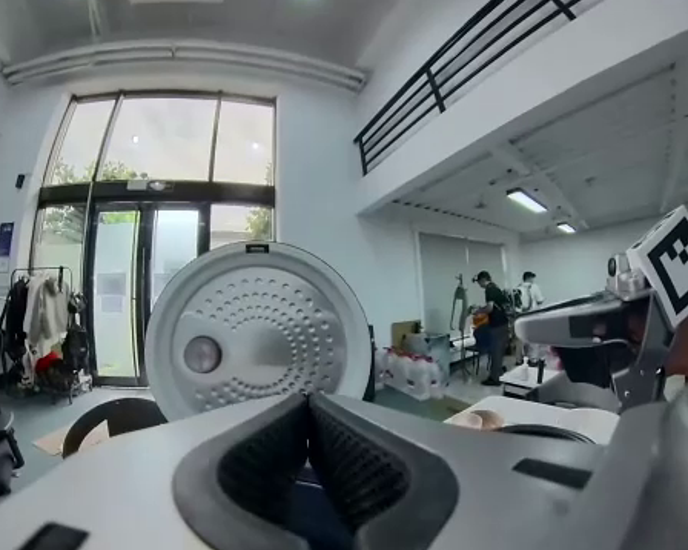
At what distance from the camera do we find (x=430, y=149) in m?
2.454

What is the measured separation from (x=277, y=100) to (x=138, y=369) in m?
5.107

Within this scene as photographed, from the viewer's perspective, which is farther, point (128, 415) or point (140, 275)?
point (140, 275)

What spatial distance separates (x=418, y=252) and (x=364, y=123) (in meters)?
2.701

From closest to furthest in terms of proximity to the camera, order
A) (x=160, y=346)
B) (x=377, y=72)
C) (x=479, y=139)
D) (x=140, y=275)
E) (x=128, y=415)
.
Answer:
1. (x=160, y=346)
2. (x=128, y=415)
3. (x=479, y=139)
4. (x=140, y=275)
5. (x=377, y=72)

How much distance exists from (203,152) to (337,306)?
4.252 m

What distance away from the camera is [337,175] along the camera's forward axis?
3937 millimetres

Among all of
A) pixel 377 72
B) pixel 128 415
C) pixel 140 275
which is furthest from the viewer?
pixel 377 72

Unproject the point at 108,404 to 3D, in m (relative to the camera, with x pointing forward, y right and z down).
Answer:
(0.743, -1.184, 0.679)

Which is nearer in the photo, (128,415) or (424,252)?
(128,415)

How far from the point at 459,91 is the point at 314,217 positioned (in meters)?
2.654

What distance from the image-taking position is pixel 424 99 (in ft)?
8.646

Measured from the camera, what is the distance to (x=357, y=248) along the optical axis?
3.937 m

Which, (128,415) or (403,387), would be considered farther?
(403,387)

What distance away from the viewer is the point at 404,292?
428.8 centimetres

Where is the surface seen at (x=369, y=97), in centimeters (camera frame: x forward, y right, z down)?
(393.5, 57.9, -339.5)

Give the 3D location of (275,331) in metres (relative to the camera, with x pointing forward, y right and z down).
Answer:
(0.291, -0.088, 0.074)

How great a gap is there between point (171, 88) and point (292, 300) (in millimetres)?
5364

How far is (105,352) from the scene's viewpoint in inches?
88.85

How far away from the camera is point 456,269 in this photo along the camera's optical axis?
5.121 metres

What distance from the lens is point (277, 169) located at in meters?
3.519

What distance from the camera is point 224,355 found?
0.271 meters

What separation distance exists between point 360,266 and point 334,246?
0.558 meters
